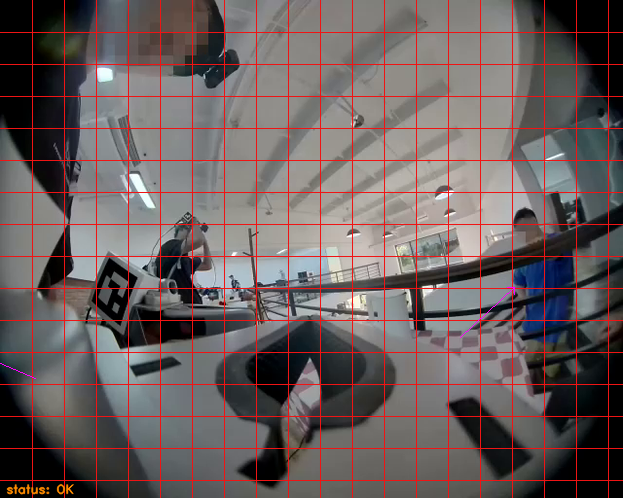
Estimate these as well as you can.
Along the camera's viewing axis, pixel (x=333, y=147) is 3.03 m out.
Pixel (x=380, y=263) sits 6.58 m from the camera.
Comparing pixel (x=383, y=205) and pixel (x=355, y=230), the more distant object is pixel (x=383, y=205).
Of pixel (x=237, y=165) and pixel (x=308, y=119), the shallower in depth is pixel (x=308, y=119).
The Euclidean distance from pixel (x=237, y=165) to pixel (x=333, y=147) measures 2.23 m.
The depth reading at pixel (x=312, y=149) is 2.98 m.
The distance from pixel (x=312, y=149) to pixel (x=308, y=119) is 0.86 m.
